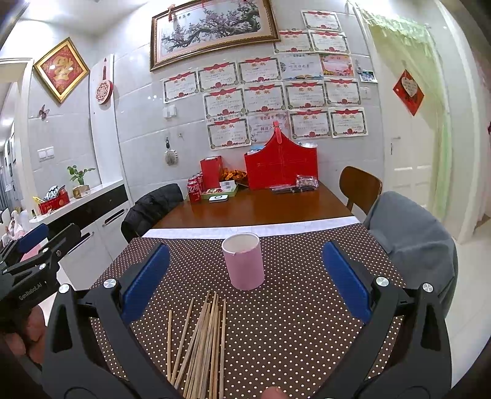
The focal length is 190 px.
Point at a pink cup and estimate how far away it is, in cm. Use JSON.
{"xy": [244, 261], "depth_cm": 34.4}
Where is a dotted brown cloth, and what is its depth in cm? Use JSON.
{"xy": [307, 322], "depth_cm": 26.8}
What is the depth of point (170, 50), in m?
1.03
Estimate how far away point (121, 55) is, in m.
1.05
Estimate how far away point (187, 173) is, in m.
1.31
